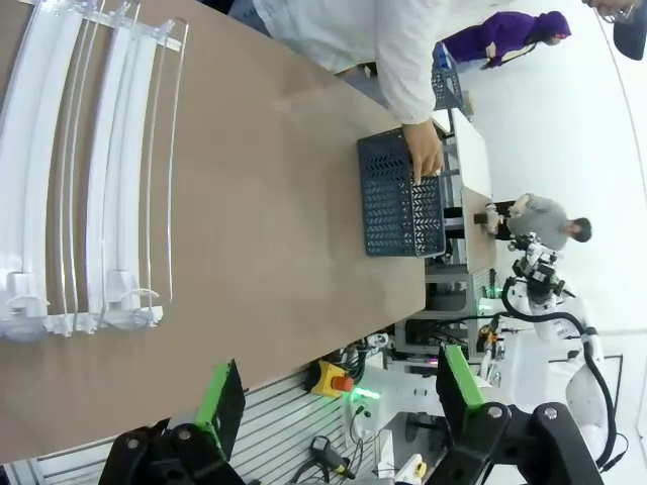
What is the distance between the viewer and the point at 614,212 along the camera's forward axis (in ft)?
9.285

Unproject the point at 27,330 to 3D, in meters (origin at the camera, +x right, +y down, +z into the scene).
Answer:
(-0.295, 0.082, 0.273)

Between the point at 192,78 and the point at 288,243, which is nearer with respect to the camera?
the point at 192,78

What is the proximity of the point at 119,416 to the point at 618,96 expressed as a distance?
14.489 ft

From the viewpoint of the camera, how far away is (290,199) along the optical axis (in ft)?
2.078

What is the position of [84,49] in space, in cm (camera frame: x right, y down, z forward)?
(-28.4, -23.6, 32.2)

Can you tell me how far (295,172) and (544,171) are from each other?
11.814 feet

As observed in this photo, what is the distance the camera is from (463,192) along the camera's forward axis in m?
2.209

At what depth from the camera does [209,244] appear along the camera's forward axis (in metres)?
0.489

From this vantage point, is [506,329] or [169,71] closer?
[169,71]

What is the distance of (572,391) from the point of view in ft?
2.421

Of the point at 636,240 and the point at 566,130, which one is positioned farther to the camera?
the point at 566,130

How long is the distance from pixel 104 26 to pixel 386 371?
39.95 inches

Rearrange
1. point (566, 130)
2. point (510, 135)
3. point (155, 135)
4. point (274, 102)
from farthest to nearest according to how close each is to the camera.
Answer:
point (510, 135)
point (566, 130)
point (274, 102)
point (155, 135)

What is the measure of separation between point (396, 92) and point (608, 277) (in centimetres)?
354.1

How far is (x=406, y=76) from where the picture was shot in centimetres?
59.6

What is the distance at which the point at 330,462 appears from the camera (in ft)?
2.776

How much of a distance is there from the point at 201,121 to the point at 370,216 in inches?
18.10

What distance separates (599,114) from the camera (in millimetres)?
2860

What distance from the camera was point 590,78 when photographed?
9.429ft

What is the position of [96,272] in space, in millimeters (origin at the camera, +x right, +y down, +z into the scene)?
(-249, 26, 348)

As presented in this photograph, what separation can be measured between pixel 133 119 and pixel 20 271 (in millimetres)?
222

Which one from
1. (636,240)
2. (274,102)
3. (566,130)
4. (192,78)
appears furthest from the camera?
(566,130)
